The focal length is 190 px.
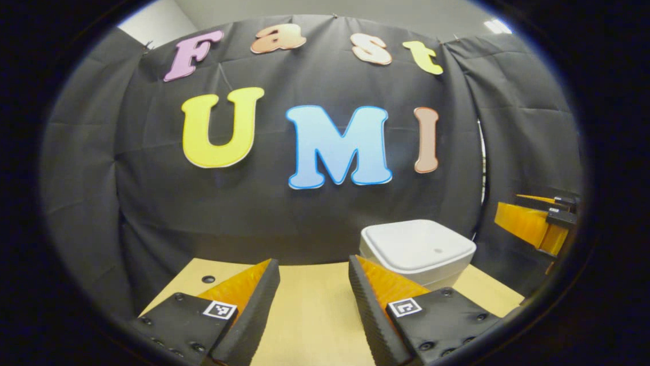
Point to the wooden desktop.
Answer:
(311, 322)

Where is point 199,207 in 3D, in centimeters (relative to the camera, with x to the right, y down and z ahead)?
(-40.6, 9.4, 49.0)

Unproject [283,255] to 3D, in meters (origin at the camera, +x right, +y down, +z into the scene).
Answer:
(-0.133, 0.276, 0.559)

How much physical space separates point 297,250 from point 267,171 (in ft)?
0.995

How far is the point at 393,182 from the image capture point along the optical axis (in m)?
0.558

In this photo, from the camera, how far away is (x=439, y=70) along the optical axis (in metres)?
0.490

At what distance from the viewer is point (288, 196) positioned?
0.525 metres

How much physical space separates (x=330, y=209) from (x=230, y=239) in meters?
0.348

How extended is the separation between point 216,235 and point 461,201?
2.806ft

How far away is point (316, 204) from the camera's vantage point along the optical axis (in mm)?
539

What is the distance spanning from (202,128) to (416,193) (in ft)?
2.354

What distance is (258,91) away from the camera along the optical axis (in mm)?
449

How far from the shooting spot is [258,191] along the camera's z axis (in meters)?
0.512

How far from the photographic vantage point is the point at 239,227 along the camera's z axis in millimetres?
521

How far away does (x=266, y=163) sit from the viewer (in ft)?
1.646
